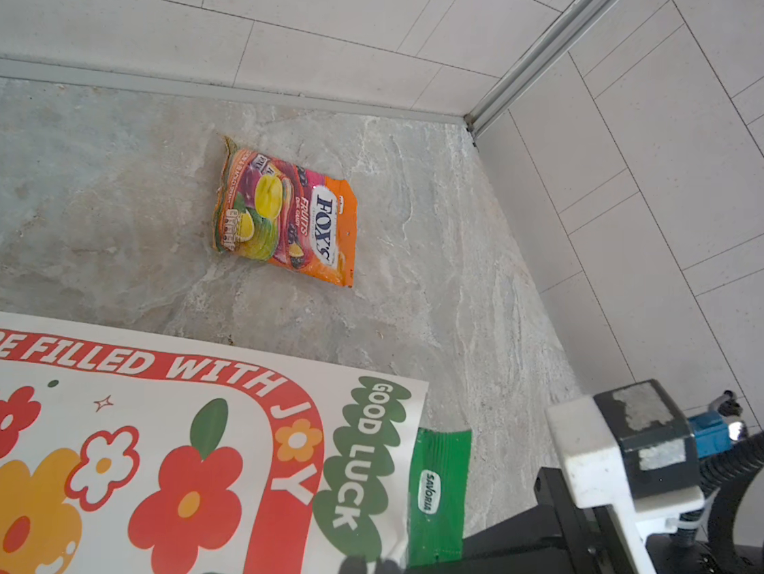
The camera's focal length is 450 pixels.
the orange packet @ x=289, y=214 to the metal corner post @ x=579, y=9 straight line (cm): 53.6
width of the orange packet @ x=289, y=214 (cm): 16.4
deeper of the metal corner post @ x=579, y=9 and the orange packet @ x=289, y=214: metal corner post
